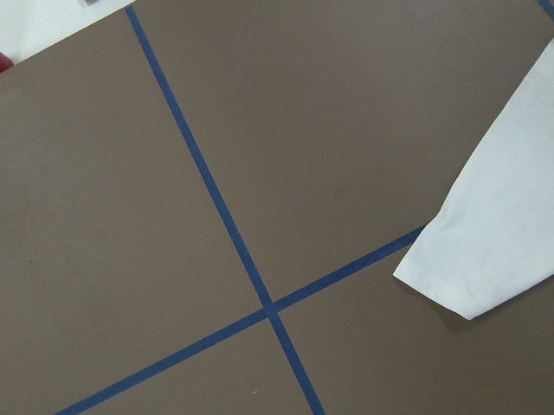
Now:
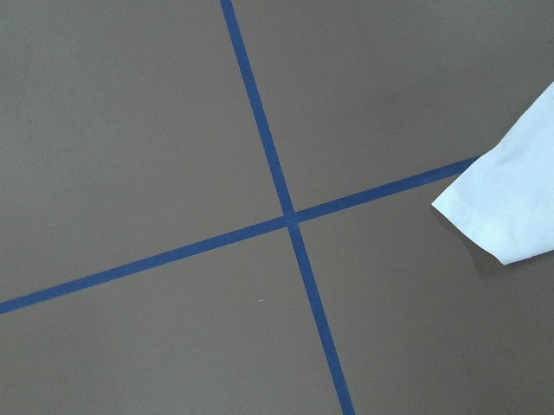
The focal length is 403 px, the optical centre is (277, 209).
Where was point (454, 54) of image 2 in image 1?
[384, 143]
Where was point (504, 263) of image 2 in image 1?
[468, 318]
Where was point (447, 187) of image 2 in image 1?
[403, 257]
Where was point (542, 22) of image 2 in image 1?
[452, 105]
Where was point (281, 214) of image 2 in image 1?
[261, 307]
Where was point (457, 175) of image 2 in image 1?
[409, 245]
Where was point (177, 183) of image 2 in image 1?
[165, 294]
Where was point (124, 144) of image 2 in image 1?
[114, 267]
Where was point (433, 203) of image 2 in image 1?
[394, 274]
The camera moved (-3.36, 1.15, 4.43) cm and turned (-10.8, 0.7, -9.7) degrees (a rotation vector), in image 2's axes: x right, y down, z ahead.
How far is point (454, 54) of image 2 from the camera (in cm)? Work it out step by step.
In image 1: (384, 143)
Lens distortion: small
With the camera's turn undone = (384, 143) rotated by (10.8, -0.7, 9.7) degrees = (400, 82)
Shift in x = 400 - 454 = -54 px
Pixels from centre = 400 - 277 = 123 px
Depth = (focal length · move right - pixels from centre · move ahead) / shift = (403 · (-3.36) - 123 · 4.43) / (-54) = (-1354.08 - 544.89) / (-54) = -1898.97 / (-54) = 35.2 cm
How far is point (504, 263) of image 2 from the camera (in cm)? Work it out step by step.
In image 1: (468, 318)
Lens distortion: small
With the camera's turn undone = (468, 318) rotated by (10.8, -0.7, 9.7) degrees = (441, 268)
Shift in x = 441 - 504 = -63 px
Pixels from centre = 441 - 277 = 164 px
Depth = (focal length · move right - pixels from centre · move ahead) / shift = (403 · (-3.36) - 164 · 4.43) / (-63) = (-1354.08 - 726.52) / (-63) = -2080.6 / (-63) = 33.0 cm
